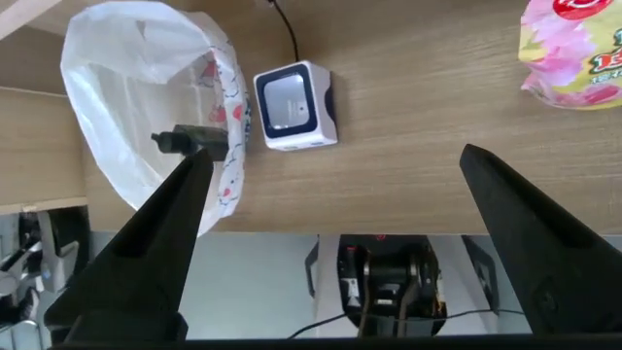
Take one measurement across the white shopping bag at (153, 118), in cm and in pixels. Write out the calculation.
Actual size ≈ 22.7 cm
Endpoints: (87, 140), (245, 88)
Apparent size = √((245 − 87)² + (140 − 88)²) = 166 px
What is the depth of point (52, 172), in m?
0.742
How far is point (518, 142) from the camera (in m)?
0.371
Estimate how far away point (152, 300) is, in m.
0.077
